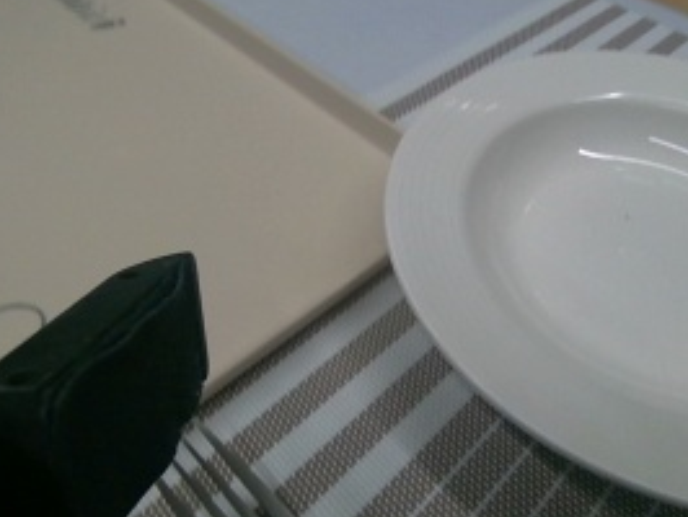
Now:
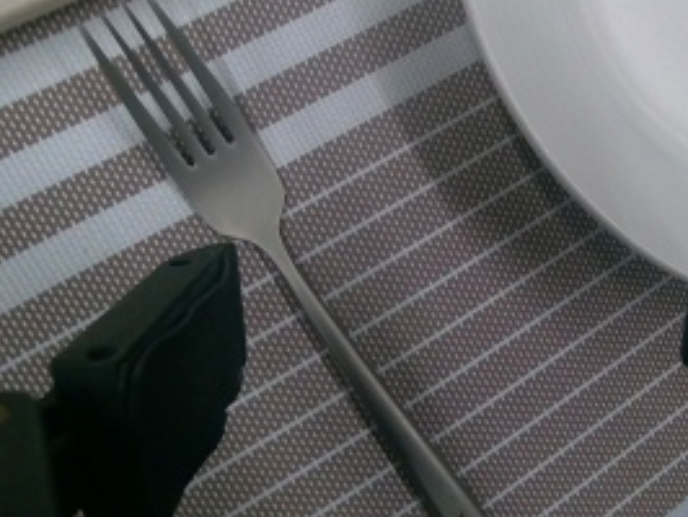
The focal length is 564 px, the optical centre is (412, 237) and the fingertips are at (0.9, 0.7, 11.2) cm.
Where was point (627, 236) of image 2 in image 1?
[654, 489]
